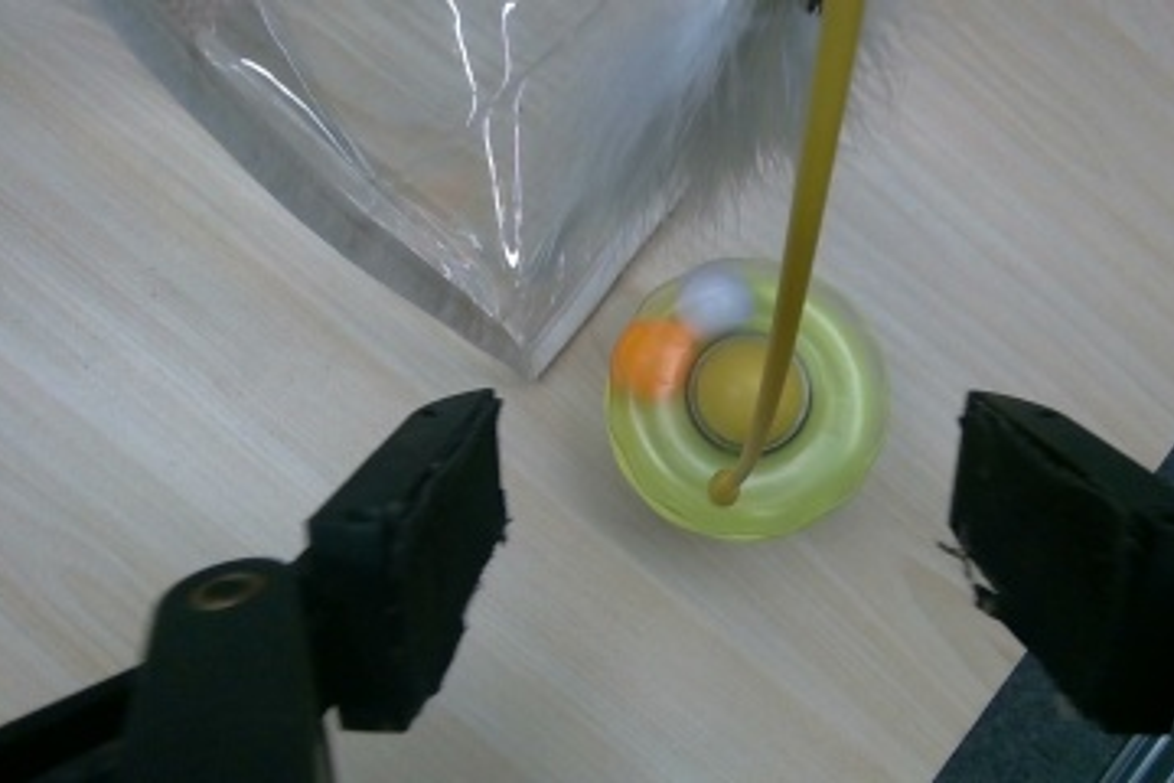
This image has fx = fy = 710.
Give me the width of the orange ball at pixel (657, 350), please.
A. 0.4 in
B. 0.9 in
B.
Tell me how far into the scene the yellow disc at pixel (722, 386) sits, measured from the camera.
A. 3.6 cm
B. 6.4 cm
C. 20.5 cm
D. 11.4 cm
C.
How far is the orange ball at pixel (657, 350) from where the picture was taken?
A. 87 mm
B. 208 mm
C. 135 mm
B.
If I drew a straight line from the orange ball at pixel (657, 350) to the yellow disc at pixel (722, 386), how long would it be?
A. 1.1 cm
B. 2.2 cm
B.
